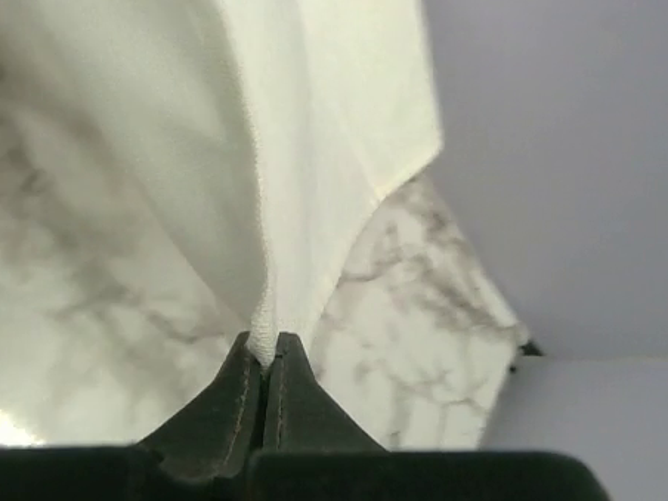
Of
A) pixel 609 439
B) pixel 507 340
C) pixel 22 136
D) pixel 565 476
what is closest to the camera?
pixel 565 476

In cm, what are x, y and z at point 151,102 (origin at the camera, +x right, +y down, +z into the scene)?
(-6.3, -5.1, 19.8)

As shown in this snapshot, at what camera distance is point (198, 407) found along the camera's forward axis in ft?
0.307

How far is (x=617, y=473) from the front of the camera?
447 millimetres

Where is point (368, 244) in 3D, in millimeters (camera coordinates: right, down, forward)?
(25, -4, 429)

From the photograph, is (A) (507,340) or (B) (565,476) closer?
(B) (565,476)

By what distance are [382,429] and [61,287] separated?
0.243 metres

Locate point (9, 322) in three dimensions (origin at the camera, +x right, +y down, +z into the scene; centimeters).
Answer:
(-15.2, 3.4, 26.0)

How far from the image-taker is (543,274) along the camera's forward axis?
0.502 meters

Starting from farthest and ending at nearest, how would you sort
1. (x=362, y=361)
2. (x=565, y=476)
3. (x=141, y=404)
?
(x=362, y=361)
(x=141, y=404)
(x=565, y=476)

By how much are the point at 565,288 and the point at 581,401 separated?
0.103 metres

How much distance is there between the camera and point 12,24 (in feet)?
0.914

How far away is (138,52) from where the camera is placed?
7.70 inches

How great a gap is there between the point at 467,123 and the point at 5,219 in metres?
0.313

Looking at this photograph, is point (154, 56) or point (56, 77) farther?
point (56, 77)

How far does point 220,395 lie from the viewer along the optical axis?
99 mm

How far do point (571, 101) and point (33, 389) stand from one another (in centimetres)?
35.4

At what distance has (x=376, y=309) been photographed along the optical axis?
0.424m

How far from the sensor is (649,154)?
38.0 cm

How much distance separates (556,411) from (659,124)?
0.886ft

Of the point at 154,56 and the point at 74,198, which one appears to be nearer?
the point at 154,56

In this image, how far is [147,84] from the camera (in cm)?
19.7

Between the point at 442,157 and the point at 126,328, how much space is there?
281mm
